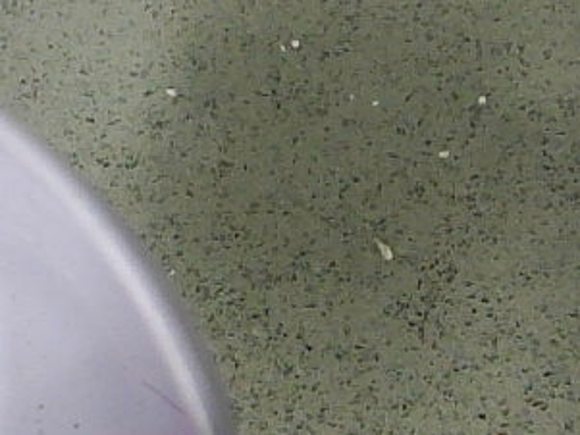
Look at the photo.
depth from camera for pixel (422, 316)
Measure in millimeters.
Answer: Approximately 338 millimeters.
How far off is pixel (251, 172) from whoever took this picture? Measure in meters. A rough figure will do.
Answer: Approximately 0.36 meters.
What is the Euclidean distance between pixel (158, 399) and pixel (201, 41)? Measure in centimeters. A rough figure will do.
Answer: Approximately 27 centimeters.
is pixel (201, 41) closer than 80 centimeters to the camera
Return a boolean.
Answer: True
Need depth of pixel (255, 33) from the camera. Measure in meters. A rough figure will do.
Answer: Approximately 0.38 meters.
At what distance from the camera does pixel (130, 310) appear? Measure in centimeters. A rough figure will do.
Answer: Approximately 13 centimeters.
